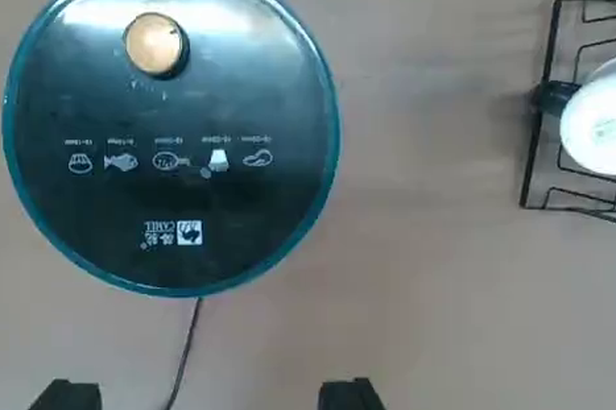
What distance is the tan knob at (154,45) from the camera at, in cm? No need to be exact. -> 28
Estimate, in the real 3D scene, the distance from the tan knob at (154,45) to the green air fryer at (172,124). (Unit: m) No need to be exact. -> 0.05
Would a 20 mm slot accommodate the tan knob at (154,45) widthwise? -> no
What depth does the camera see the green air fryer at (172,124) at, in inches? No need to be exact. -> 12
